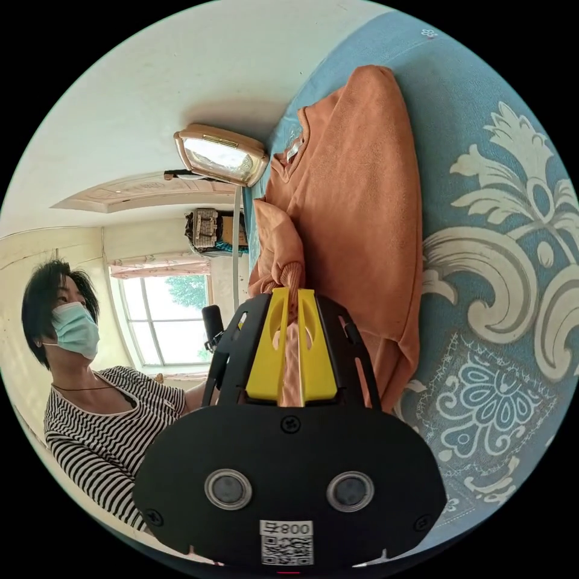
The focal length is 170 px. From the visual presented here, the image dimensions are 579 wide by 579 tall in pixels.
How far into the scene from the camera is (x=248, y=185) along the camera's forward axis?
0.747 m

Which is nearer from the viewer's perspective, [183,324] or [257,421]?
[257,421]

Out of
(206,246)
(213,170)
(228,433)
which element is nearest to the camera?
(228,433)

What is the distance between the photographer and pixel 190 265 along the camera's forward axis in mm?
2754

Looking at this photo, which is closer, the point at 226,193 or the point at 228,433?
the point at 228,433

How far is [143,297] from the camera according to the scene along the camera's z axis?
2842 millimetres

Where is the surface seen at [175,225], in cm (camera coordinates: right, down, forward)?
(-209.9, -123.5, 247.1)

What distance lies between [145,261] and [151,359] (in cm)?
259.9

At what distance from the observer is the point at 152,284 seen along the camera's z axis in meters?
2.796

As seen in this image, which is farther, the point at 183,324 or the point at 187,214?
the point at 183,324

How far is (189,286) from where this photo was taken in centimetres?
307.2

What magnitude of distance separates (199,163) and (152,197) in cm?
153.1

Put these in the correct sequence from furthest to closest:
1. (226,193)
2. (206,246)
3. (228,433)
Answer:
(206,246) > (226,193) > (228,433)

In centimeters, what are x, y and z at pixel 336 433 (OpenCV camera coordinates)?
(1.4, 4.3, 4.1)

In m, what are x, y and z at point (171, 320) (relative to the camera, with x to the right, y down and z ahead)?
(-2.708, 0.588, 3.198)

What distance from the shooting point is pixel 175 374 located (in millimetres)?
3248

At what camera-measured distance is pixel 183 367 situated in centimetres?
356.5

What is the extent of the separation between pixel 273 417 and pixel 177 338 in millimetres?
4394

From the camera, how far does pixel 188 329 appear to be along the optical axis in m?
3.387

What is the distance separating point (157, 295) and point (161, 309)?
1.090ft

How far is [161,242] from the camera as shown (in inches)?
97.15

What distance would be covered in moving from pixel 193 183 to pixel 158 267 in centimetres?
217.9

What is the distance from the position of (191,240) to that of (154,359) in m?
3.475
